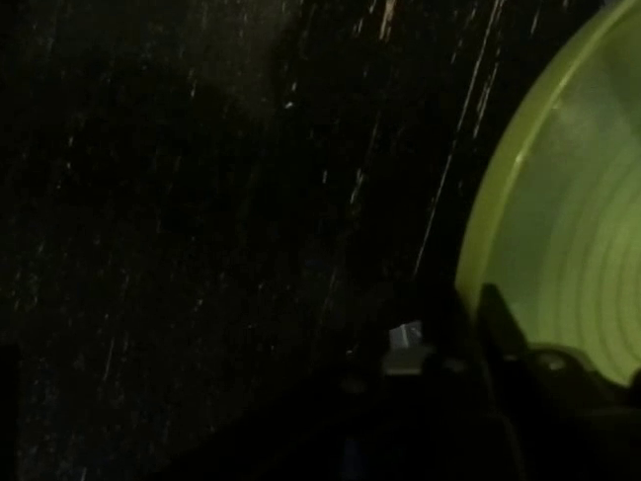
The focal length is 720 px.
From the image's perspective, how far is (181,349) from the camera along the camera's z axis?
15.78 inches

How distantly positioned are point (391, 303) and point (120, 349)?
161mm

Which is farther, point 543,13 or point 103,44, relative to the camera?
point 543,13

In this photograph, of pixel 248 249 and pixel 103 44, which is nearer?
pixel 103 44

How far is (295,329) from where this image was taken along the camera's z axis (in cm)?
42.3

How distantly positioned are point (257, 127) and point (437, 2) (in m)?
0.126

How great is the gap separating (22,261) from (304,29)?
18.6 centimetres

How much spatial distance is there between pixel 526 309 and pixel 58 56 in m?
0.259

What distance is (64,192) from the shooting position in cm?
35.9

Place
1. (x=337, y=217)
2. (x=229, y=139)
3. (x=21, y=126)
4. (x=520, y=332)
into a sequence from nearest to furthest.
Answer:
1. (x=520, y=332)
2. (x=21, y=126)
3. (x=229, y=139)
4. (x=337, y=217)

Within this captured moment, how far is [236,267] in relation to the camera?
1.317 ft

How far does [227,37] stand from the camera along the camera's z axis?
0.370 meters

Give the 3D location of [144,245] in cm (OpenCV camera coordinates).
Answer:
(-9.2, 0.3, 38.0)

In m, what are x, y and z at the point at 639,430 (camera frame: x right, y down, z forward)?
(0.044, 0.026, 0.099)

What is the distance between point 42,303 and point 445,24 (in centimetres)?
26.7

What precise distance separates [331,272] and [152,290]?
0.103 metres

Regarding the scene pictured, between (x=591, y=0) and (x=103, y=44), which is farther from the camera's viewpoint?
(x=591, y=0)

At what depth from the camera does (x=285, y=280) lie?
0.414m

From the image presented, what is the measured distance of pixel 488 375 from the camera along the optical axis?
0.125 m

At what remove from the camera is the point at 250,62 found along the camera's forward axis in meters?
0.377

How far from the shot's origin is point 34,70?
0.341m

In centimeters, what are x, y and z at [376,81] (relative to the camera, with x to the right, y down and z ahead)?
(3.2, -8.9, 40.6)

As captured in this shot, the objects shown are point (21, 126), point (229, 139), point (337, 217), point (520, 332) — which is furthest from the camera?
point (337, 217)
